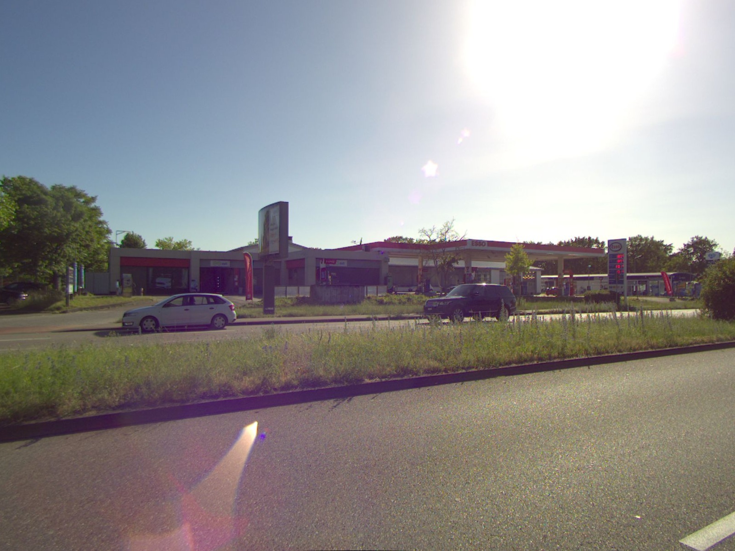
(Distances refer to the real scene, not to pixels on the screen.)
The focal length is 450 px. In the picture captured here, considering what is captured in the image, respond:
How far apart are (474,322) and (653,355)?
3533mm

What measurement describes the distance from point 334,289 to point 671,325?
25.3 meters

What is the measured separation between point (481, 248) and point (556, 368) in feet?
165

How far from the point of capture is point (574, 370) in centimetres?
734

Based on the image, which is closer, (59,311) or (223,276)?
(59,311)

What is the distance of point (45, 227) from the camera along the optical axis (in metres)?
27.5

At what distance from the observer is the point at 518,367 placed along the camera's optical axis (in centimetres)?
738

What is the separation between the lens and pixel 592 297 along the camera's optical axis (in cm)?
3727

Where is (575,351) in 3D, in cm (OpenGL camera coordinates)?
(388, -135, -850)

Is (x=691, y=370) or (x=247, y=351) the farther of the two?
(x=691, y=370)

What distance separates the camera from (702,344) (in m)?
10.7

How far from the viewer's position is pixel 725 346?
415 inches

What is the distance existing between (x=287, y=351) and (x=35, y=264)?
27.5 meters

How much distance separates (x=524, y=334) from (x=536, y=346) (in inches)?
41.7

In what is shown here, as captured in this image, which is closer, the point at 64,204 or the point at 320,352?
the point at 320,352

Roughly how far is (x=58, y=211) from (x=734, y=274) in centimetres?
3396

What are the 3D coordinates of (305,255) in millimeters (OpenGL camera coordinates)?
(-6130, 1893, -44232)

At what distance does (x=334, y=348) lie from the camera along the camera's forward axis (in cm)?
722

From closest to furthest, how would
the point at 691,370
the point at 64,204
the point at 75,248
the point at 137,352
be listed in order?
the point at 137,352 < the point at 691,370 < the point at 64,204 < the point at 75,248

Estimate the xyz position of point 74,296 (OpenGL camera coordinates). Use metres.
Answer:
(-17.56, -1.21, -26.79)

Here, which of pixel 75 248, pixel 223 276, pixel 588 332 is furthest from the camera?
pixel 223 276

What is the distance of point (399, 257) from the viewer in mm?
72054

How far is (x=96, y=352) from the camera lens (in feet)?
20.8
